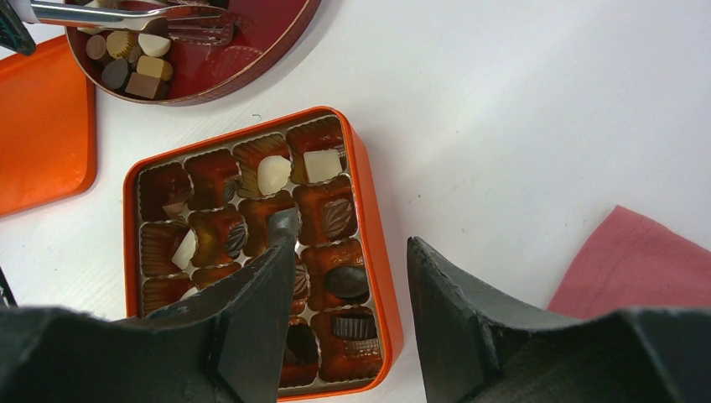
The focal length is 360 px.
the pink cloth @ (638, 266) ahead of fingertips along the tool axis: 32 mm
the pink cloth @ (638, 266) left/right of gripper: right
